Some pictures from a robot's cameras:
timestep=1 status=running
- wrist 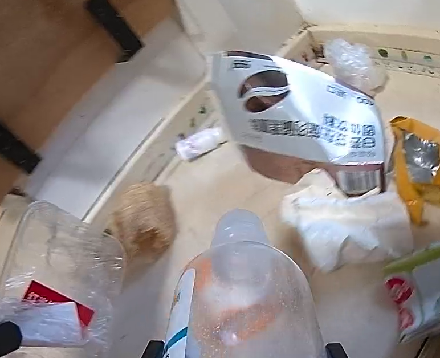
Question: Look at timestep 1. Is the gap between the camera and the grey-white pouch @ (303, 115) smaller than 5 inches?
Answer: No

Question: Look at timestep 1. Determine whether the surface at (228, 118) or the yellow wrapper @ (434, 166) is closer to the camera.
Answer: The yellow wrapper @ (434, 166)

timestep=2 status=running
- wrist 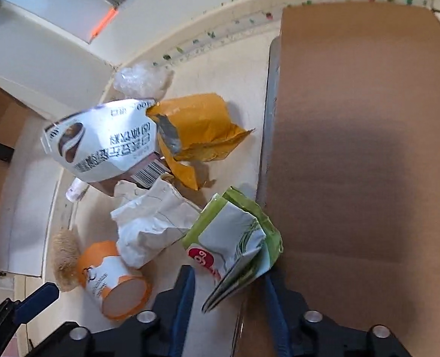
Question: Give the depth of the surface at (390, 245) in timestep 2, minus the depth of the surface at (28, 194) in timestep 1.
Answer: -10.9 inches

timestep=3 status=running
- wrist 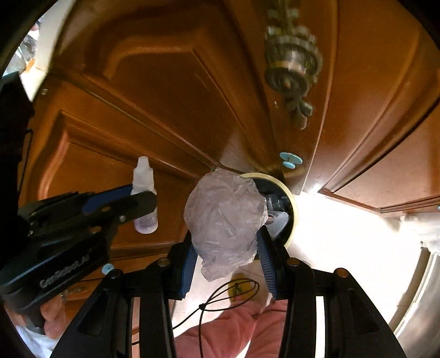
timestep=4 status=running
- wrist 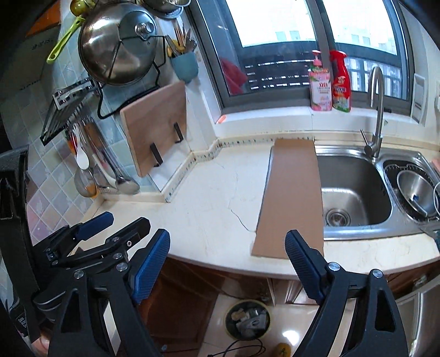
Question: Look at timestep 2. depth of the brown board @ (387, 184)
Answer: Approx. 4.3 inches

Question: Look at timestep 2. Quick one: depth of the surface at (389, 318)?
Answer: Approx. 3.2 inches

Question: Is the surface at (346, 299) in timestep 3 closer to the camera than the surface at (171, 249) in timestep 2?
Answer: Yes

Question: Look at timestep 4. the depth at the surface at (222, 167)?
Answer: Approx. 29.7 inches

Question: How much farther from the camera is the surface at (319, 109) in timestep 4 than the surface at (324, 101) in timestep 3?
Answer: 22.1 inches

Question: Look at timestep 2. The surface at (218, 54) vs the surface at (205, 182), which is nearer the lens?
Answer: The surface at (205, 182)

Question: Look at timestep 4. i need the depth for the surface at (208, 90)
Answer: Approx. 31.2 inches

